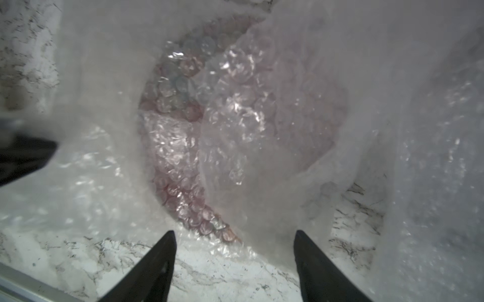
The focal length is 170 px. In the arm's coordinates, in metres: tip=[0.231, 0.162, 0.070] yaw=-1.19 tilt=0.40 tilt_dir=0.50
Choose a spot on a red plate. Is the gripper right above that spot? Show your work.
Red plate: pixel (180, 193)
Where the gripper would land: (240, 200)
Error right in the picture ≈ -0.056 m
Error up in the picture ≈ 0.004 m
Picture right, in the arm's axes = (cos(yaw), sin(yaw)) = (cos(-1.19), sin(-1.19)) = (0.372, -0.928)
Picture up, in the arm's axes = (-sin(yaw), cos(yaw)) = (0.928, 0.372)
Move = error right × picture right + error up × picture up = -0.056 × (0.372, -0.928) + 0.004 × (0.928, 0.372) = (-0.017, 0.053) m
Target = tip + move = (0.231, 0.162) + (-0.017, 0.053) = (0.214, 0.215) m
Length of the move = √((-0.017)² + 0.053²) = 0.056 m
Lined up (within 0.02 m)? 0.056 ≥ 0.02, so no
